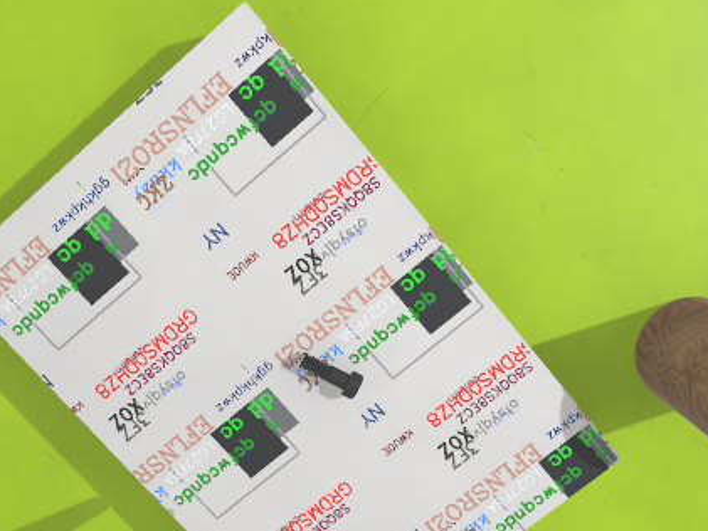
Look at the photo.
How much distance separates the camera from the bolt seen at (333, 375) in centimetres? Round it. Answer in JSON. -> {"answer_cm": 24}
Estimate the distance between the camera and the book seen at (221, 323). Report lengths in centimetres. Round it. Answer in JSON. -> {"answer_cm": 24}
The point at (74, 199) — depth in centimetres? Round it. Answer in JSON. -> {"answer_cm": 24}
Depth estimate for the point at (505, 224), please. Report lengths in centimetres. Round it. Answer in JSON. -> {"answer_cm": 27}
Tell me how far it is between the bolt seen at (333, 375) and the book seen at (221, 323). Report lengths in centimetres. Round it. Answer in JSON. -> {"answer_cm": 4}
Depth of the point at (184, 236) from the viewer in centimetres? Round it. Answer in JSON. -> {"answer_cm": 24}
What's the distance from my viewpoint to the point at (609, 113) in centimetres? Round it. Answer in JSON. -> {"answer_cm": 26}
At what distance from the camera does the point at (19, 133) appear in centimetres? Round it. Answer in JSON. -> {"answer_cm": 27}
